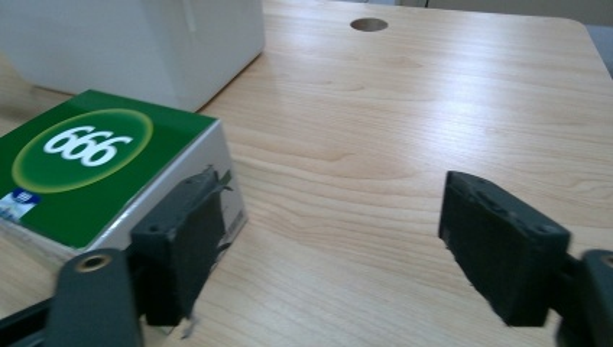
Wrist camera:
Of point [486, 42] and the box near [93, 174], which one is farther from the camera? point [486, 42]
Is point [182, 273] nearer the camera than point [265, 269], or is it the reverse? point [182, 273]
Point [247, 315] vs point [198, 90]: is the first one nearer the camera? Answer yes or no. yes
